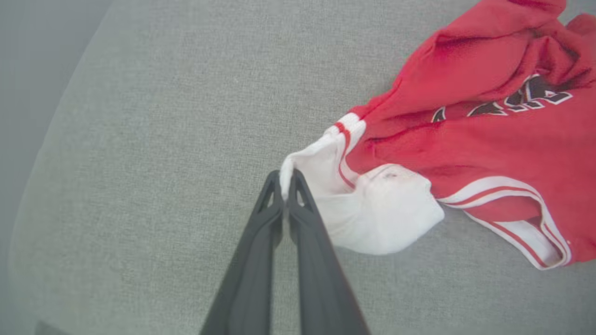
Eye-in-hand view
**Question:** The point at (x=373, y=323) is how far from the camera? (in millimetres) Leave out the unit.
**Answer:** 176

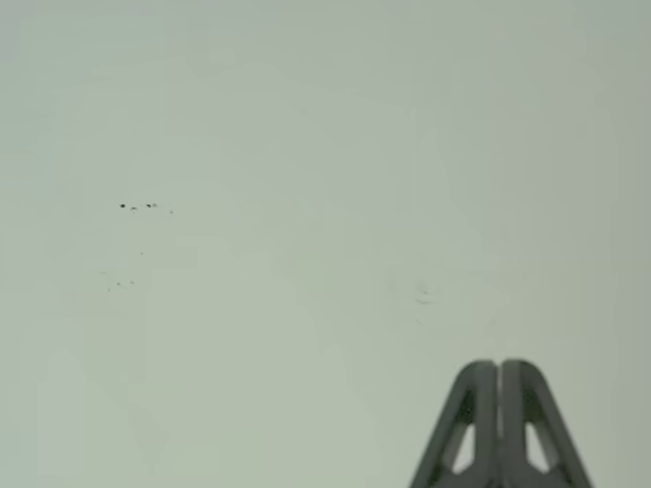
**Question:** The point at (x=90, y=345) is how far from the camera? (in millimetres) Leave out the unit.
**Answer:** 778

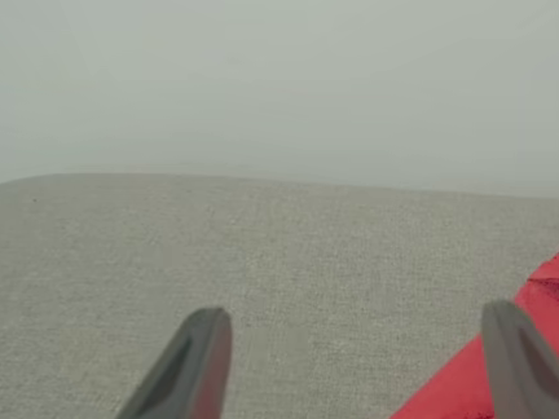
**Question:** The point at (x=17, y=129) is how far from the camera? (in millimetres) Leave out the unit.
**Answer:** 723

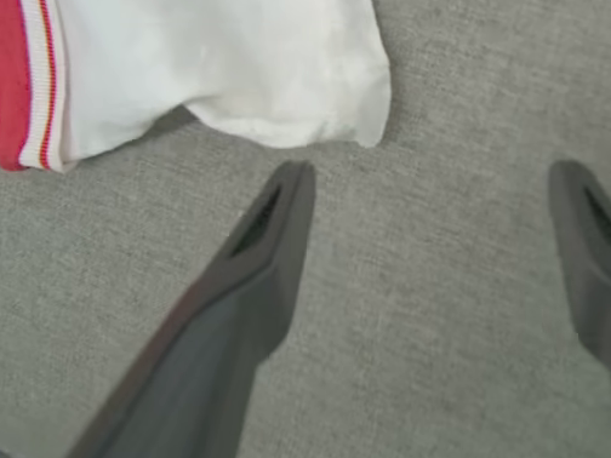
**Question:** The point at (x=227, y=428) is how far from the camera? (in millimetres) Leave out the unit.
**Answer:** 77

